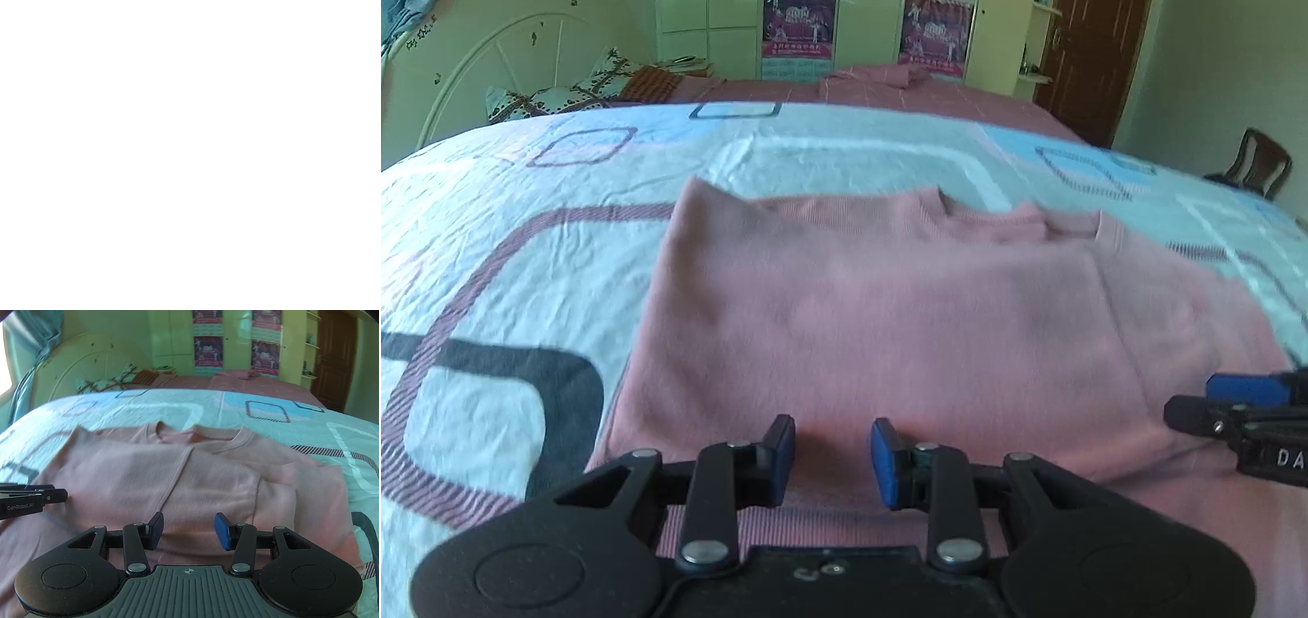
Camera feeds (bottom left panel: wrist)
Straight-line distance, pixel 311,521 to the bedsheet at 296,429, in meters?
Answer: 0.231
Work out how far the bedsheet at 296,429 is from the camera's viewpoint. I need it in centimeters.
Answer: 31.8
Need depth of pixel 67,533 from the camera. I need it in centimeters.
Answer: 16.7
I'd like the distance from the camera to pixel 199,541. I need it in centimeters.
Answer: 16.1
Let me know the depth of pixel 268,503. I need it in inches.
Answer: 7.3
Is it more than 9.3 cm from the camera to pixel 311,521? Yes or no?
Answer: Yes.
